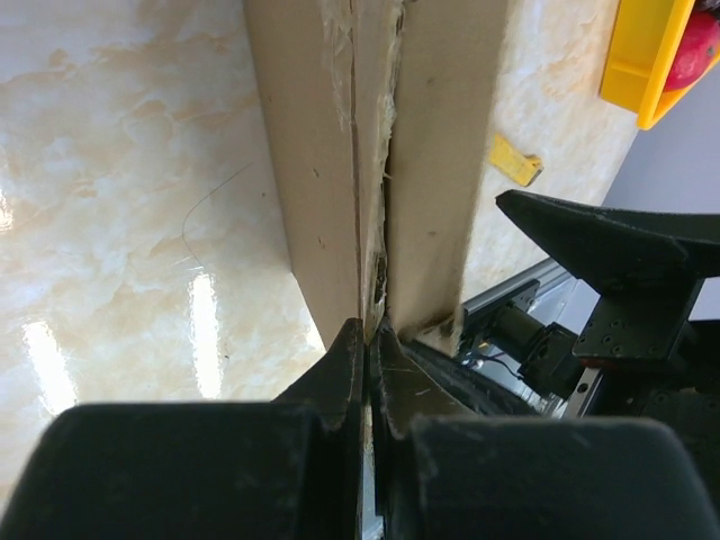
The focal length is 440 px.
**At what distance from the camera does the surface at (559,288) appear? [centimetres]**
78.1 centimetres.

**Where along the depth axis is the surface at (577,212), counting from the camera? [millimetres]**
196 millimetres.

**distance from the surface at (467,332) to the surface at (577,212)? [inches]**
15.2 inches.

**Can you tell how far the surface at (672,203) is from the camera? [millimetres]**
693 millimetres.

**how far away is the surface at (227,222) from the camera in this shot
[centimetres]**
24.7 centimetres.

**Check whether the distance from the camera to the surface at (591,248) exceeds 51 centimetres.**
No.

